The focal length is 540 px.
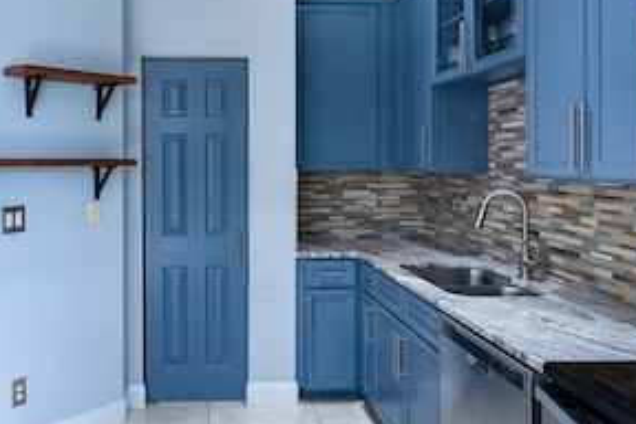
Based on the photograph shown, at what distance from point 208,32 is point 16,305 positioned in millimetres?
1756

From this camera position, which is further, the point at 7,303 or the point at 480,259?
the point at 480,259

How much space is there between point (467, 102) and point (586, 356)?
1.88m

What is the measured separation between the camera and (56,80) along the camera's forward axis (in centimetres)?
239

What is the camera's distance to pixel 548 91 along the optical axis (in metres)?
2.11

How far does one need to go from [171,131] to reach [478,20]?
1.68 metres

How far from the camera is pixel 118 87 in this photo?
8.77 ft

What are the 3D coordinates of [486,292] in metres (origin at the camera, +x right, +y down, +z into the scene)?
(0.71, 0.34, 2.54)

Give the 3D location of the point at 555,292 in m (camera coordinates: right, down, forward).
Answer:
(0.94, 0.32, 2.41)

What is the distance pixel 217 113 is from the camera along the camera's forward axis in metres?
3.01

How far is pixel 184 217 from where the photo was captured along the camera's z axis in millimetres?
3029

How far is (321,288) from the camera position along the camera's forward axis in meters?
3.22

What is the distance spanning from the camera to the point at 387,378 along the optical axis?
2.83 m

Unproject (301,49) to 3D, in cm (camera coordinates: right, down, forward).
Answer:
(-14, -106, 343)

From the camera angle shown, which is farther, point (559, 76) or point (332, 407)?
point (332, 407)

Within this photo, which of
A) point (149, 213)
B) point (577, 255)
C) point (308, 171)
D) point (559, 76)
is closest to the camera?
point (559, 76)

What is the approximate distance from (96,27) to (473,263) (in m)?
2.33

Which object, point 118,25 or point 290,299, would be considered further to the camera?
point 290,299

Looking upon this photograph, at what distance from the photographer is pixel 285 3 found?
119 inches

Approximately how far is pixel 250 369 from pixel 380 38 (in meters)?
2.23

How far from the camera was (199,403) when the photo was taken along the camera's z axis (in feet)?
10.4

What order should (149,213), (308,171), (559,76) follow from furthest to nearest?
(308,171), (149,213), (559,76)

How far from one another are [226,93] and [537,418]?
85.9 inches
